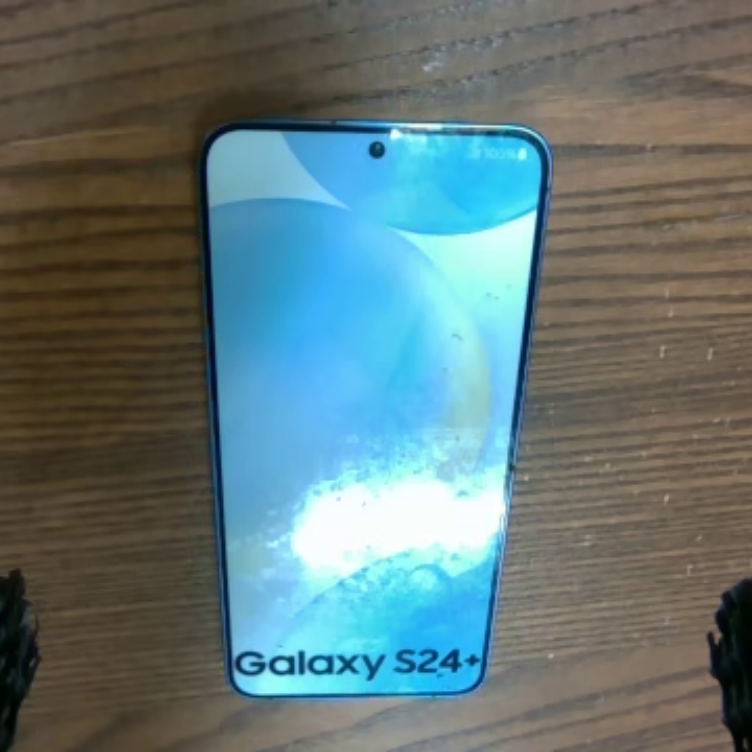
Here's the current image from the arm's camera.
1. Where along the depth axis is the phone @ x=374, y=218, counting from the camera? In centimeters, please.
It's roughly 15 cm from the lens.
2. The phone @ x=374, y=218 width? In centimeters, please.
Probably around 7 cm.
